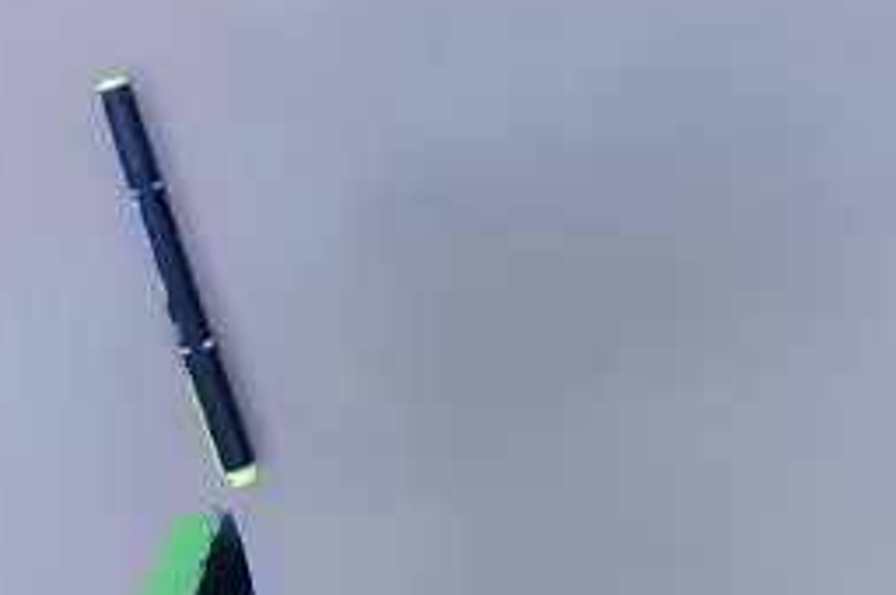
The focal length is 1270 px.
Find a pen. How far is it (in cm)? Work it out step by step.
Pixel: (176, 285)
Edges: (109, 79), (244, 480)
Size in pixels = √((244 − 109)² + (480 − 79)²) = 423 px
Physical size ≈ 13.3 cm
Depth = focal length × physical size ÷ size in pixels = 1270 × 13.3 ÷ 423 = 39.9 cm
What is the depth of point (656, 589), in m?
0.39
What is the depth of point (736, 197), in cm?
36.1
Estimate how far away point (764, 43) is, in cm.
35.1
